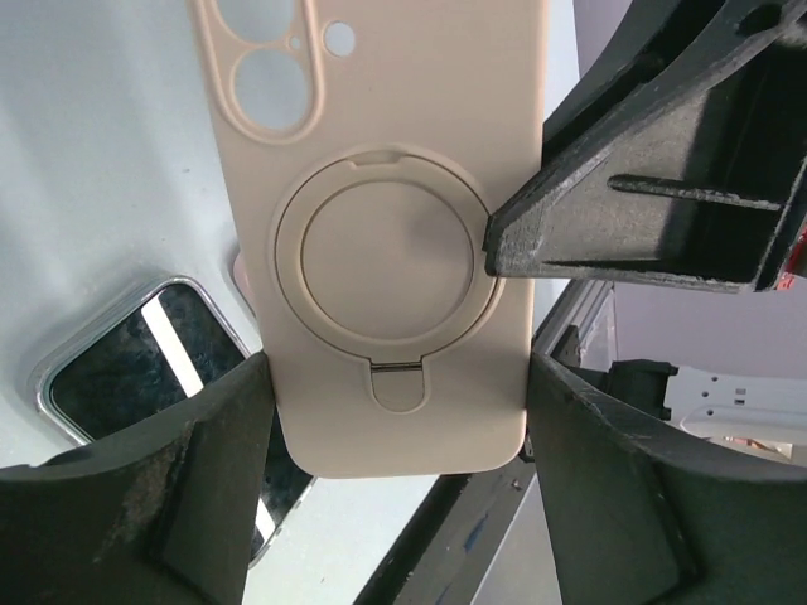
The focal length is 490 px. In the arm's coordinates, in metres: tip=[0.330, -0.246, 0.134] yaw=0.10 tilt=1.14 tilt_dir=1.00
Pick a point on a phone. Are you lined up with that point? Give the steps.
Phone: pixel (144, 359)
Spot straight below the gripper: (401, 364)
Error right in the picture ≈ -0.023 m
Error up in the picture ≈ -0.009 m
Picture right, in the arm's axes = (cos(yaw), sin(yaw)) = (cos(0.10), sin(0.10)) = (0.995, 0.100)
Picture up, in the arm's axes = (-sin(yaw), cos(yaw)) = (-0.100, 0.995)
Move = error right × picture right + error up × picture up = -0.023 × (0.995, 0.100) + (-0.009) × (-0.100, 0.995) = (-0.022, -0.011) m
Target = tip + move = (0.330, -0.246) + (-0.022, -0.011) = (0.308, -0.257) m
Distance to move = √((-0.022)² + (-0.011)²) = 0.025 m
Lined up (within 0.02 m)? 0.025 ≥ 0.02, so no
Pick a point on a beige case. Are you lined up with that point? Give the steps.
Beige case: pixel (396, 345)
Spot straight below the gripper: (401, 364)
Error right in the picture ≈ -0.016 m
Error up in the picture ≈ 0.009 m
Picture right, in the arm's axes = (cos(yaw), sin(yaw)) = (cos(0.10), sin(0.10)) = (0.995, 0.100)
Picture up, in the arm's axes = (-sin(yaw), cos(yaw)) = (-0.100, 0.995)
Move = error right × picture right + error up × picture up = -0.016 × (0.995, 0.100) + 0.009 × (-0.100, 0.995) = (-0.017, 0.007) m
Target = tip + move = (0.330, -0.246) + (-0.017, 0.007) = (0.313, -0.239) m
Distance to move = √((-0.017)² + 0.007²) = 0.018 m
Lined up (within 0.02 m)? 0.018 < 0.02, so yes
